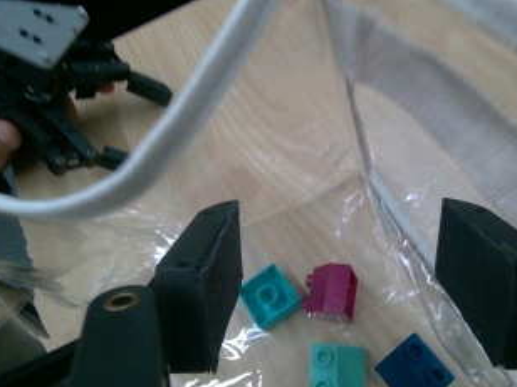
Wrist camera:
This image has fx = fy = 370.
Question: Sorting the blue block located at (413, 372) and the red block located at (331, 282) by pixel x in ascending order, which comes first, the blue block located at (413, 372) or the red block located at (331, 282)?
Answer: the red block

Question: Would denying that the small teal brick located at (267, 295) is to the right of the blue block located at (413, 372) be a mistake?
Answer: no

